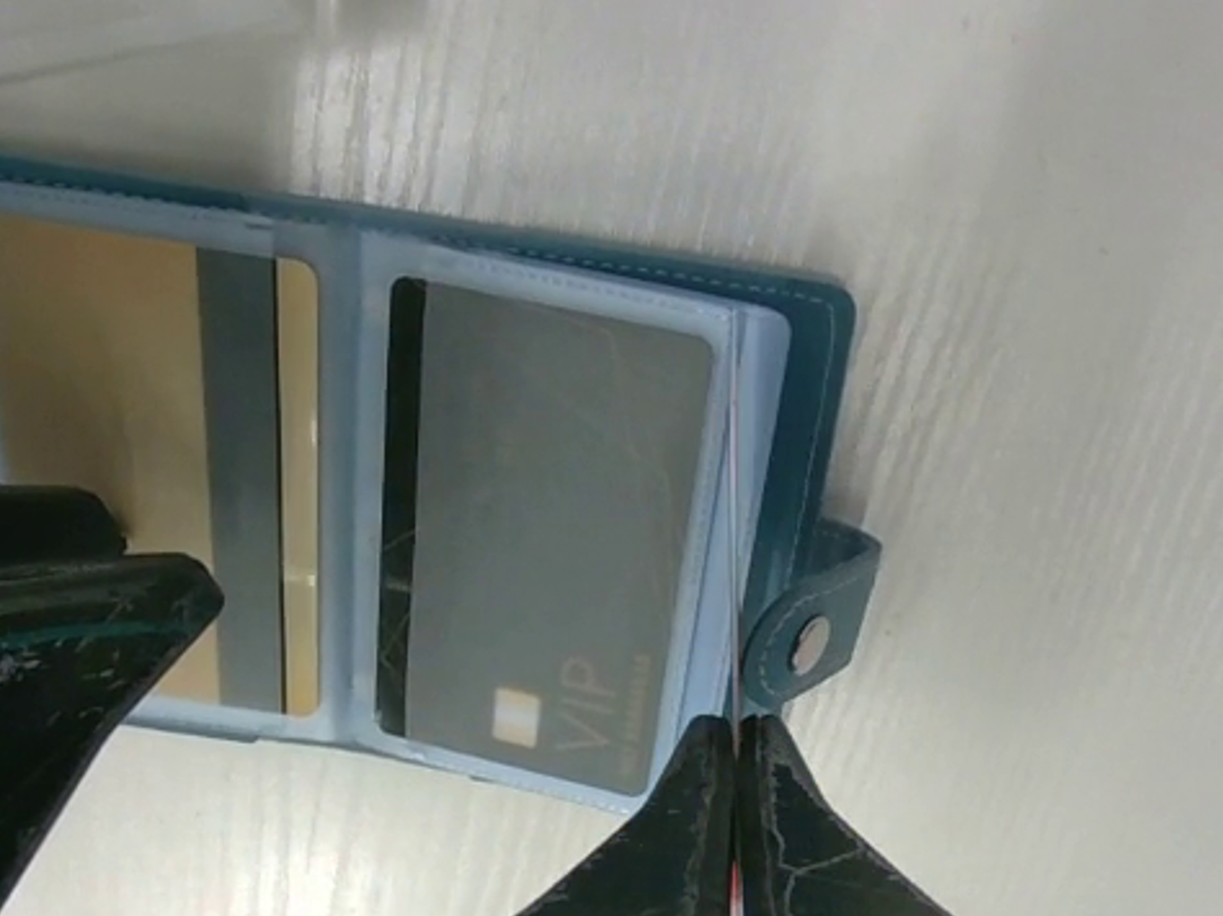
Planning a pinch grasp: is the black VIP card at (545,398) narrower than the 32 mm finger gap? Answer yes or no.
No.

How far do you reckon the black VIP card at (545,398) is from the card holder at (468,427)?
14 mm.

Depth estimate for the card holder at (468,427), please.
186 mm.

How far into the scene is the black VIP card at (545,398), counting from the camera?
184 mm.

